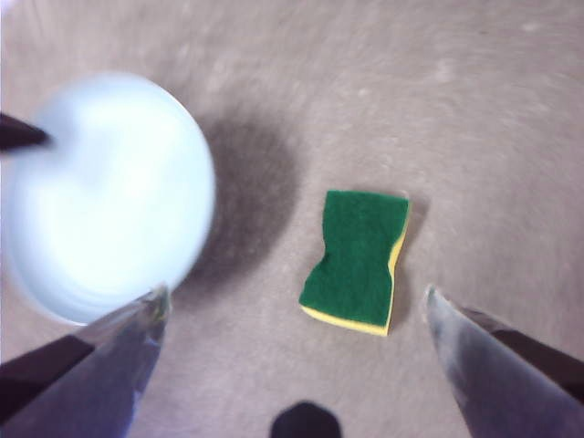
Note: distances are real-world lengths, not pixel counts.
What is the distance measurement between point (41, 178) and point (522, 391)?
0.397 meters

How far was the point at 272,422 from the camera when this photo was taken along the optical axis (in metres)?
0.311

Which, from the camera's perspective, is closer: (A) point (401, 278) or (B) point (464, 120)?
(A) point (401, 278)

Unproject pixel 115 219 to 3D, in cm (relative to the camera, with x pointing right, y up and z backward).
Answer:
(-16.2, -0.1, -36.4)

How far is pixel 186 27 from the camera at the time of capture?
1.762 ft

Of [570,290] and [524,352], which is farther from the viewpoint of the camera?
[570,290]

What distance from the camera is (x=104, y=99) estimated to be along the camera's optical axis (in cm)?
35.4

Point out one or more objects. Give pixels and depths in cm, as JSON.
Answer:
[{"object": "sponge", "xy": [356, 259], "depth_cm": 30.5}, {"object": "blurred plate", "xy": [105, 197], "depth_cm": 36.5}]

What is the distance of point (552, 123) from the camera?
334 mm

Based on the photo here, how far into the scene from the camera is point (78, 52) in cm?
59.1

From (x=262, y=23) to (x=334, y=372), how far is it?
1.320ft

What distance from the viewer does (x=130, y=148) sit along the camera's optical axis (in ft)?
1.201

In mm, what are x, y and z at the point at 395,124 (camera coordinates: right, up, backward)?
(89, 86, -380)

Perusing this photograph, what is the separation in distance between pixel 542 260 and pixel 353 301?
0.455 ft

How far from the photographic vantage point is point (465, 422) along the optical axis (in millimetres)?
77

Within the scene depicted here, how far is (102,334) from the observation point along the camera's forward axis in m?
0.078

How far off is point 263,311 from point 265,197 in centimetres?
10.8

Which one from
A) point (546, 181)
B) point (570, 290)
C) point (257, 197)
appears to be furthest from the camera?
point (257, 197)
